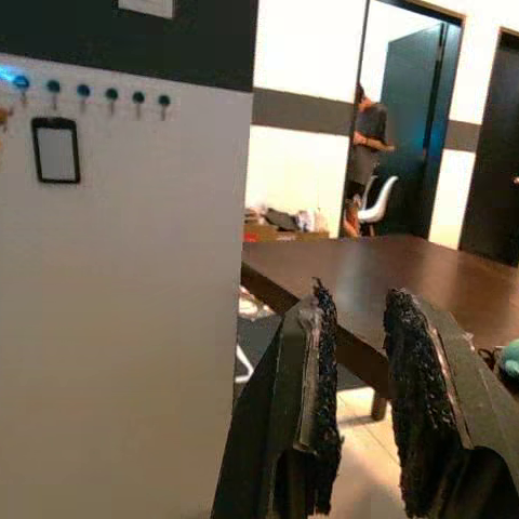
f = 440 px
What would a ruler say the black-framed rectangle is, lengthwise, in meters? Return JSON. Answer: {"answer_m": 0.093}
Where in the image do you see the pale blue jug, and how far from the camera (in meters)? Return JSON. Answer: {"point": null, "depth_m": null}
